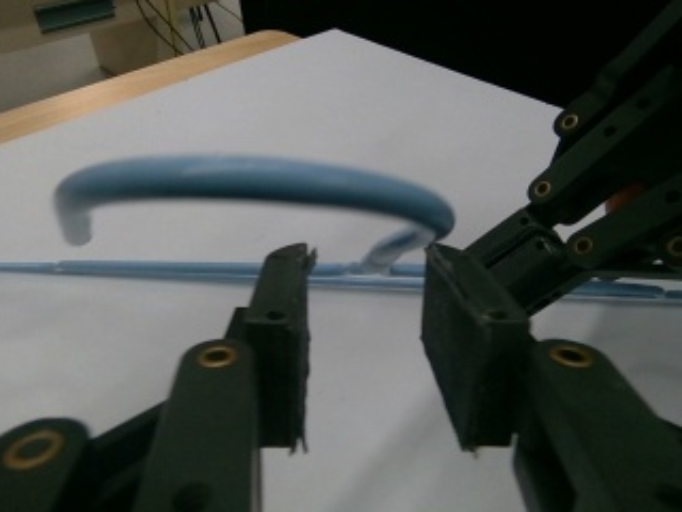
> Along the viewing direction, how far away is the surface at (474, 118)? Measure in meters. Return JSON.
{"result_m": 0.375}
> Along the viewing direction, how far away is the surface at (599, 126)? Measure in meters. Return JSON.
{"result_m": 0.138}
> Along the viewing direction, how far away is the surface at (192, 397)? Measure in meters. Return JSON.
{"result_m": 0.064}
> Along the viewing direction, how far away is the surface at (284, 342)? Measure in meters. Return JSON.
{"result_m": 0.078}
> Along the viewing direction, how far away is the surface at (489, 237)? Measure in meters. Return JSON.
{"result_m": 0.154}
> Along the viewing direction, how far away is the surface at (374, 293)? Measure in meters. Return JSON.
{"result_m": 0.236}
